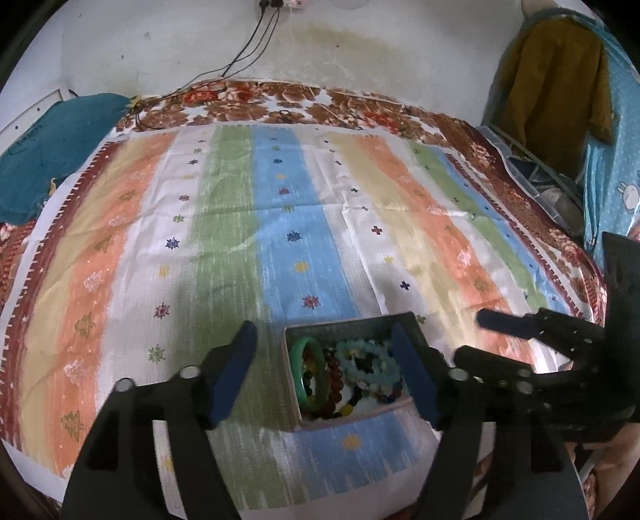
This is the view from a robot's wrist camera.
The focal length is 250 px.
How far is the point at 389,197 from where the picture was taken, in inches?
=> 19.1
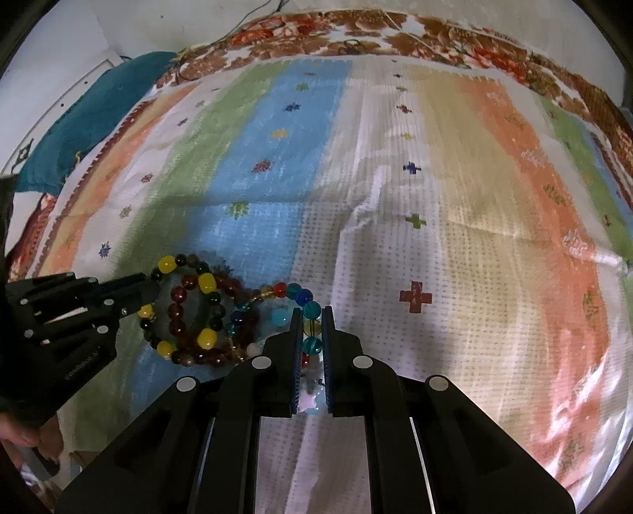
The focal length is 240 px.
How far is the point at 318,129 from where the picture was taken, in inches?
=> 9.2
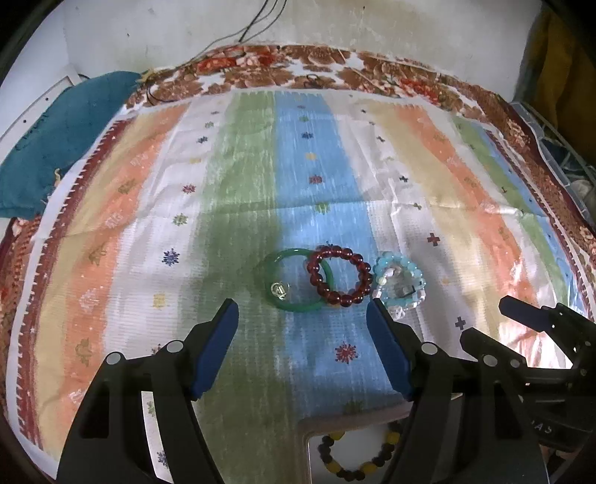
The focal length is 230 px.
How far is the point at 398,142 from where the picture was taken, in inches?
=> 15.1
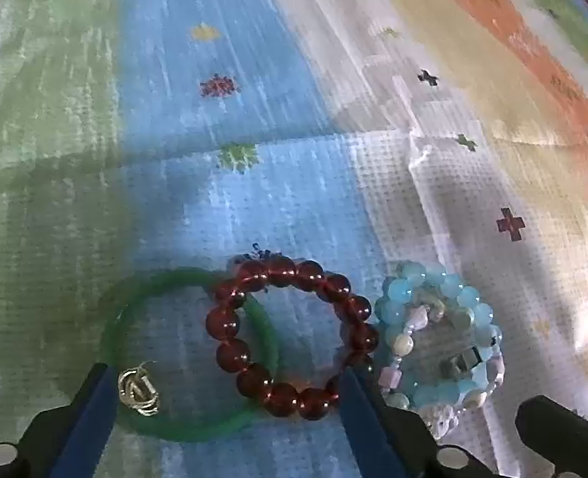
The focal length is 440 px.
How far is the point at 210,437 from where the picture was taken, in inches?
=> 6.0
